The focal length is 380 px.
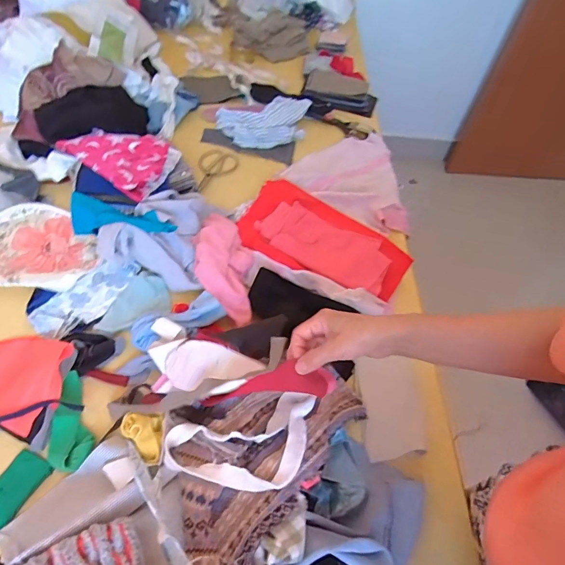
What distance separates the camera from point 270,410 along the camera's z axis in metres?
0.549

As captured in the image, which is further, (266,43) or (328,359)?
(266,43)

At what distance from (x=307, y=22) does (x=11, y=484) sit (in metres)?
1.292

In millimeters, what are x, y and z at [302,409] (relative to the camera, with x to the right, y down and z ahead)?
(28, 175, 529)

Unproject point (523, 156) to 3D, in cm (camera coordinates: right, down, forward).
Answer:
(98.5, -51.5, 157.1)

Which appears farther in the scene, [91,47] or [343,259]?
[91,47]

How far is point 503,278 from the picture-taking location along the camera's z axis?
2069 millimetres

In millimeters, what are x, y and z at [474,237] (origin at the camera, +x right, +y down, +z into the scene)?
(975, -227, 1957)

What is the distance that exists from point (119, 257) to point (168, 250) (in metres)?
0.090

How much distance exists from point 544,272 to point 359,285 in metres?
1.779

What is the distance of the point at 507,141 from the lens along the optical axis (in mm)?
1504

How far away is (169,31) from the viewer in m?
1.130

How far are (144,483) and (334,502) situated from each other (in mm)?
244

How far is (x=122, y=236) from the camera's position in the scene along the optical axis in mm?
665

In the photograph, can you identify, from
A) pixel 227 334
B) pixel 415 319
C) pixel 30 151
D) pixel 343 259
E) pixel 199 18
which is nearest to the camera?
pixel 415 319

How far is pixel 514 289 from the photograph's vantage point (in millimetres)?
2101

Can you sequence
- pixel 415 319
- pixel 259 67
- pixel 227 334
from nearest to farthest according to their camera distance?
1. pixel 415 319
2. pixel 227 334
3. pixel 259 67

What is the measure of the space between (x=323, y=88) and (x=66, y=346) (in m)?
0.865

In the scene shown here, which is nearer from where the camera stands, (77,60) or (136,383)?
(136,383)

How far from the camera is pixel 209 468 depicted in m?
0.482

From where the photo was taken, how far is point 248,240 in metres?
0.748

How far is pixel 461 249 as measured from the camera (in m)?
2.023

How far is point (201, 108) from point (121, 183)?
405mm
